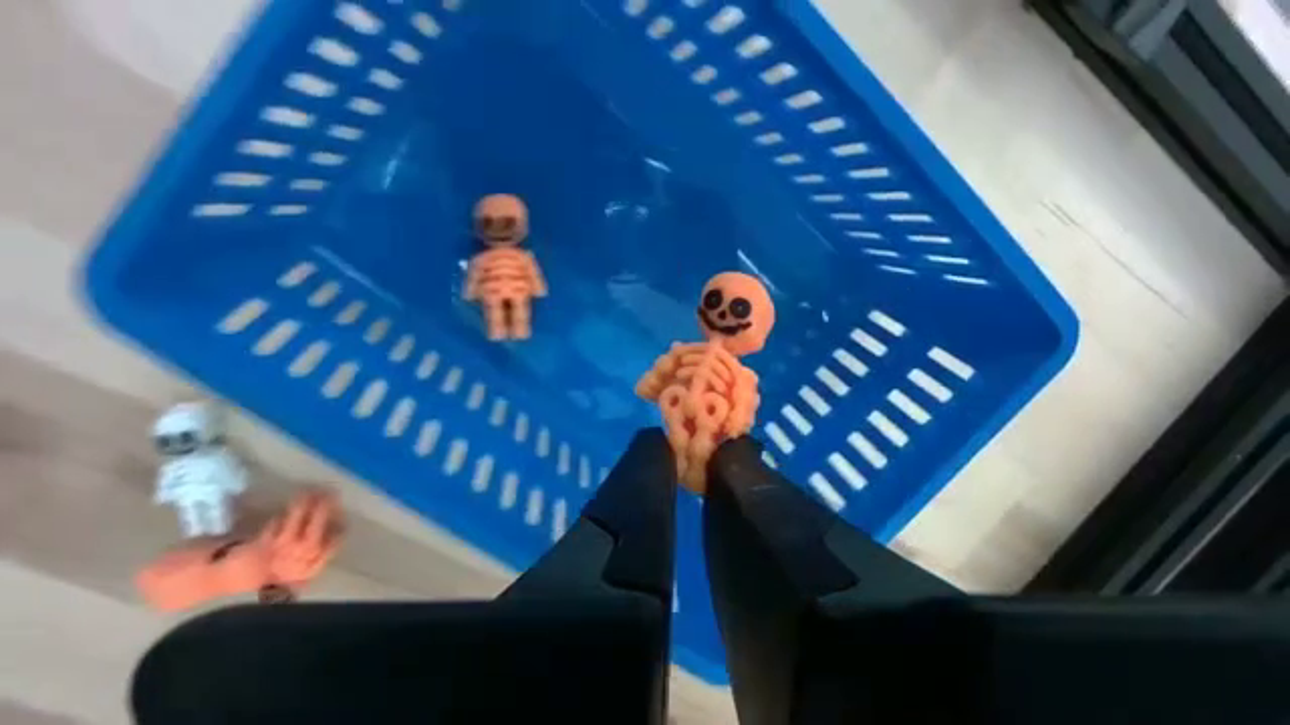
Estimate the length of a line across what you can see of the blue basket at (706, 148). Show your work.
Real span ≈ 17.4 cm
Edge pixels: (87, 283), (1045, 283)
Apparent span = 1045 - 87 = 958 px
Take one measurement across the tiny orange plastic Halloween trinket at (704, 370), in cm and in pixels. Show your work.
Real span ≈ 1.7 cm
Edge pixels: (671, 348), (756, 407)
Apparent span = √((756 - 671)² + (407 - 348)²) = 103 px
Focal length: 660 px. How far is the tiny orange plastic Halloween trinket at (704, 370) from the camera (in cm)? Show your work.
Distance = focal length × real span / apparent span = 660 × 1.7 / 103 = 10.9 cm
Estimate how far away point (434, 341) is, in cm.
16.7
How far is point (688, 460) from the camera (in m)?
0.099
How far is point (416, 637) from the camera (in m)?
0.034
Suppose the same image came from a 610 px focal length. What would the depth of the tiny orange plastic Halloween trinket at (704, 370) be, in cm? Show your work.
Distance = focal length × real span / apparent span = 610 × 1.7 / 103 = 10.1 cm
